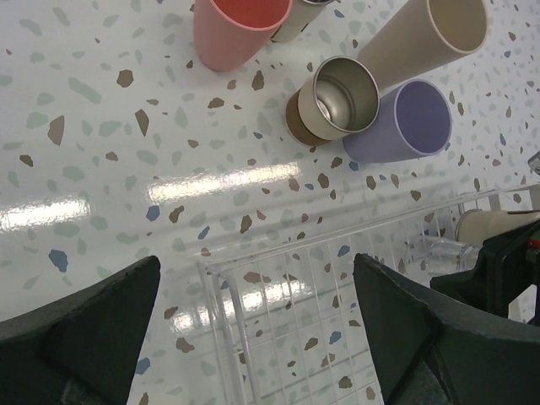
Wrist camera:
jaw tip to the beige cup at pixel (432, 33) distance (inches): 12
